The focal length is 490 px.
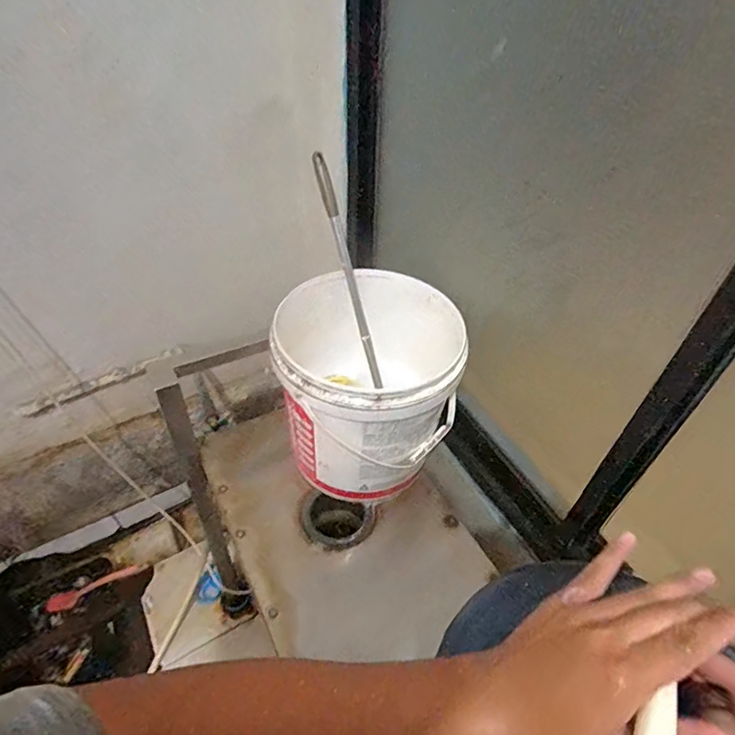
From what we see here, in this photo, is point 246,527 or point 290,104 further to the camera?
point 290,104

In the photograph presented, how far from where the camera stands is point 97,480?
1.35 metres

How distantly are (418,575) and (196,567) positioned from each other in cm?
85.3

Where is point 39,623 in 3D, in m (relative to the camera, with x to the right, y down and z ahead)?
(-0.965, 0.752, 1.438)

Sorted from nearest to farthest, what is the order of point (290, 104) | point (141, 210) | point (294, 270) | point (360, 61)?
point (360, 61) → point (141, 210) → point (290, 104) → point (294, 270)

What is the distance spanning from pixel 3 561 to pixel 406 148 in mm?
1483

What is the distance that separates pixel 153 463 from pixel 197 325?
0.44 meters

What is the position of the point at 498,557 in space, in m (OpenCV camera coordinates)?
(0.223, 0.323, 0.833)

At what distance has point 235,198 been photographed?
46.10 inches

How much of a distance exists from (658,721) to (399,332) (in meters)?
0.68

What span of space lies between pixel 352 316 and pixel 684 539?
65.6 centimetres

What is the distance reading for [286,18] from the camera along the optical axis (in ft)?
3.39

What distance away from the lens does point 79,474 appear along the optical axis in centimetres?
130.1

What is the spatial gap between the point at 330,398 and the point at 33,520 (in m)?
1.11

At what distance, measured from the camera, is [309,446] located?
2.658ft

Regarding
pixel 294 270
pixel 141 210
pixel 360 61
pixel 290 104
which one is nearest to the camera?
pixel 360 61

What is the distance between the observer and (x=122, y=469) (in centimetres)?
136.7

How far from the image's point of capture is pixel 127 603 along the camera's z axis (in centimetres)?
151.2

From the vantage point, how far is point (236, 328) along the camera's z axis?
1.34 metres

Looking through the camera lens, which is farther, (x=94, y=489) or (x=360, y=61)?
(x=94, y=489)

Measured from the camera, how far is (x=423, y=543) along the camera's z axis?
0.86 meters

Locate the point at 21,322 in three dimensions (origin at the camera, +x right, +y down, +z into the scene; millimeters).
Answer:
(-749, -97, 1057)

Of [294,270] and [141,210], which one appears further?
[294,270]
